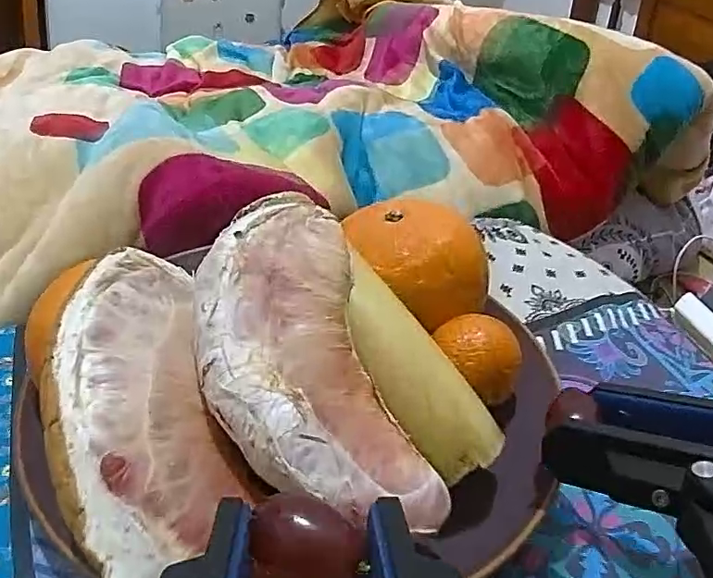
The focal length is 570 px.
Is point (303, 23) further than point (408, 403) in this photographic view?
Yes

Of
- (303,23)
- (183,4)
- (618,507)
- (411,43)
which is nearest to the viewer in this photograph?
(618,507)

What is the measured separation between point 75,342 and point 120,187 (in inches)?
11.66

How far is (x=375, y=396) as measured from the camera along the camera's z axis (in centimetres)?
14.9

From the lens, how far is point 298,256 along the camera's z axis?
0.521 ft

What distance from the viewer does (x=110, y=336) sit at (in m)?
0.14

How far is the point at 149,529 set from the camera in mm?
109

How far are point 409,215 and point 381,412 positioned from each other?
0.09m

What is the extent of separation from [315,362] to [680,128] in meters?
0.62

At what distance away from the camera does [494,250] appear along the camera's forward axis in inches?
12.21

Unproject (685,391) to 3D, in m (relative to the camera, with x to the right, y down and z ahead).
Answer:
(0.158, 0.043, 0.236)

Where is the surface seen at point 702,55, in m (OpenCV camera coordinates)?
(0.869, -0.616, 1.156)

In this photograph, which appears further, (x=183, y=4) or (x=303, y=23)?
(x=183, y=4)

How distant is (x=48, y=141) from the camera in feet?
1.51

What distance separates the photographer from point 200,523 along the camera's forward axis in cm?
11.7

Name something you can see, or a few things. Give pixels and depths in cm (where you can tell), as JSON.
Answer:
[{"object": "red grape", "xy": [307, 544], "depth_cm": 10.4}, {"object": "small orange", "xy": [479, 354], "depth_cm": 18.5}, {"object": "brown plate", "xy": [516, 507], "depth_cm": 15.4}, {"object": "pale peeled banana", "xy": [423, 368], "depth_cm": 16.0}, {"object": "colourful quilt", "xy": [219, 137]}]

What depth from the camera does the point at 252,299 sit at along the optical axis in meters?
0.15

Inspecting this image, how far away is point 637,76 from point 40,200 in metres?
0.62
